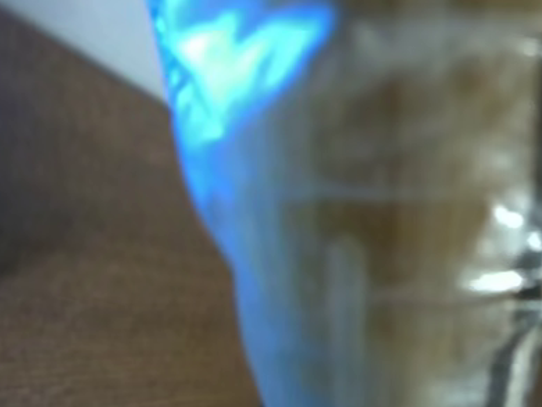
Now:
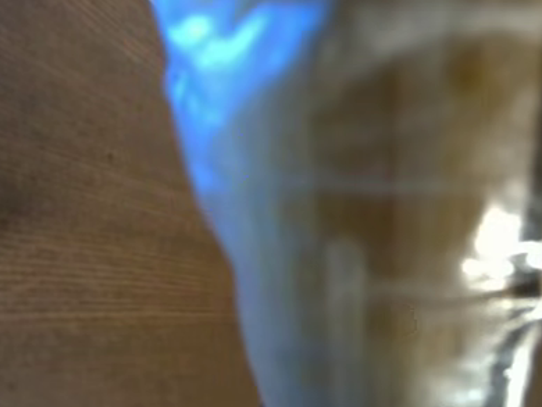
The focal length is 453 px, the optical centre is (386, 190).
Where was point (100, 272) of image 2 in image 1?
[122, 368]
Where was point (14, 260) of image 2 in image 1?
[37, 368]
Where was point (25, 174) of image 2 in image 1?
[47, 287]
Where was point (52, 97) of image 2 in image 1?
[70, 214]
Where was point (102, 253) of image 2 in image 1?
[123, 349]
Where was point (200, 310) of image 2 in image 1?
[229, 392]
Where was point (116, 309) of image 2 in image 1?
[139, 401]
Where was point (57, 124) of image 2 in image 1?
[76, 237]
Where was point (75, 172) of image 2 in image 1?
[95, 278]
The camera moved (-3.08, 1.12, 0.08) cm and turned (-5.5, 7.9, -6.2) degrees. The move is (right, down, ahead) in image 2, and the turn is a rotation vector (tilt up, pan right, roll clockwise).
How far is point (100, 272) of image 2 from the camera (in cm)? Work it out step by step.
Match in image 1: (122, 368)
Lens distortion: small
Corrected for the turn = (122, 368) rotated by (5.5, -7.9, 6.2) degrees = (23, 300)
Disparity in x = 23 − 100 = -77 px
Pixels from centre = 23 − 386 = -363 px
Depth = (focal length × move right − pixels from centre × move ahead) ÷ disparity = (453 × (-3.08) − (-363) × 0.08) ÷ (-77) = (-1395.24 − (-29.04)) ÷ (-77) = -1366.2 ÷ (-77) = 17.7 cm
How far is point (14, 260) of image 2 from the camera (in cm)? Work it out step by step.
Match in image 1: (37, 368)
Lens distortion: small
Corrected for the turn = (37, 368) rotated by (5.5, -7.9, 6.2) degrees = (-79, 294)
Disparity in x = -79 − 14 = -93 px
Pixels from centre = -79 − 386 = -465 px
Depth = (focal length × move right − pixels from centre × move ahead) ÷ disparity = (453 × (-3.08) − (-465) × 0.08) ÷ (-93) = (-1395.24 − (-37.2)) ÷ (-93) = -1358.04 ÷ (-93) = 14.6 cm
